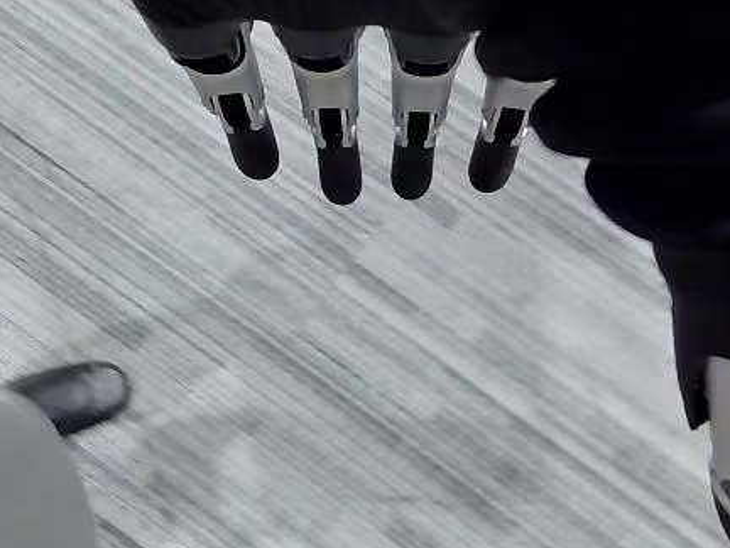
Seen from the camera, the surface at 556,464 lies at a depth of 525 millimeters.
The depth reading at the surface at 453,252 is 576 millimeters.
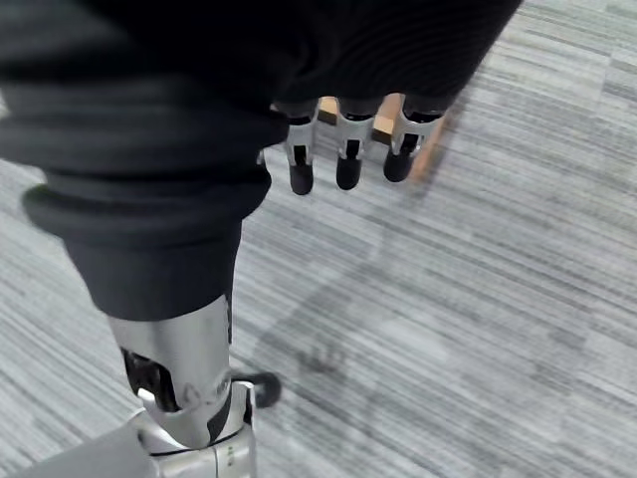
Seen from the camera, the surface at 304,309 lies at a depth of 562 millimeters.
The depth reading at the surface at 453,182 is 620 millimeters.
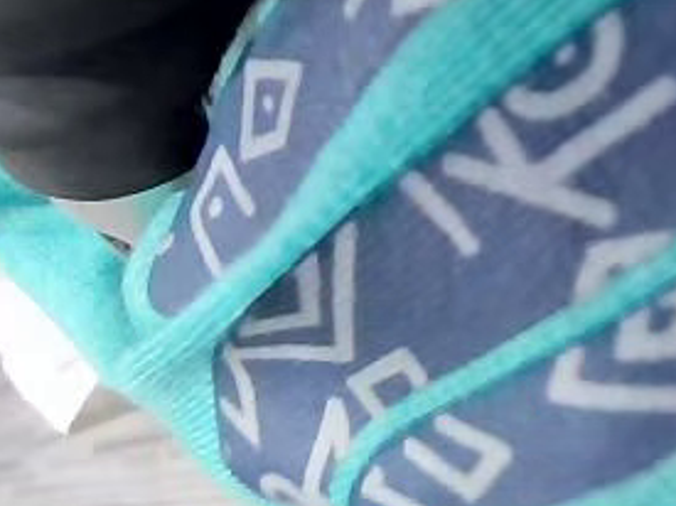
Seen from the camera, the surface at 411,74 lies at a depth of 54 millimeters.
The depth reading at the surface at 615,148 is 49 millimeters.
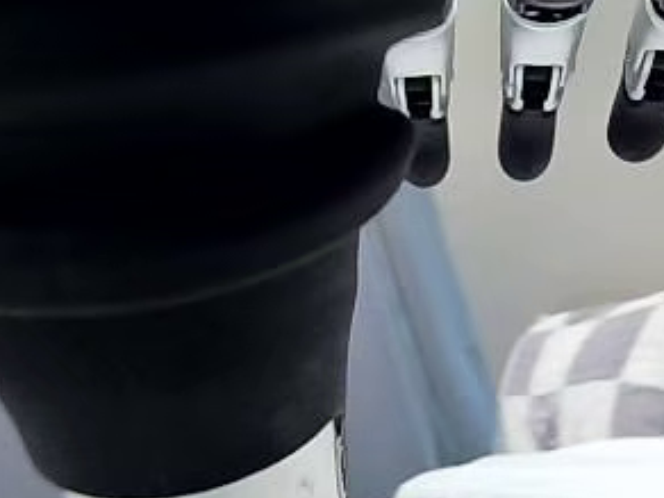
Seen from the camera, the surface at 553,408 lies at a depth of 1017 millimeters.
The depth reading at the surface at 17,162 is 56 millimeters.
